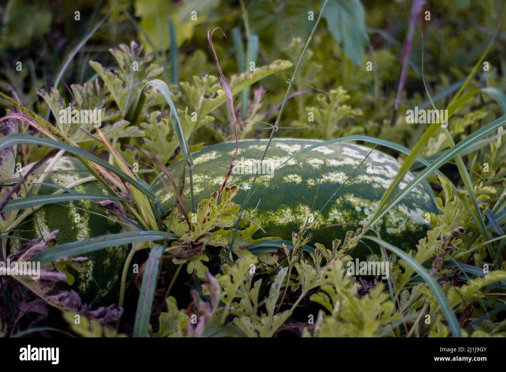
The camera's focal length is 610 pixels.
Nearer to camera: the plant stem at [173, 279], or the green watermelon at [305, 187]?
The plant stem.

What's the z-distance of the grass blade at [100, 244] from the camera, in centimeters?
Approx. 70.8 cm.

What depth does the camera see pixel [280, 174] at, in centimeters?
Approx. 93.5 cm.

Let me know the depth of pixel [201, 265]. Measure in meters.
Approx. 0.795 m.

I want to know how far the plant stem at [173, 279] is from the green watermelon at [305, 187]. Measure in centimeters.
Approx. 25.2 cm.

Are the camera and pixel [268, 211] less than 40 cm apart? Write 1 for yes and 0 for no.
0

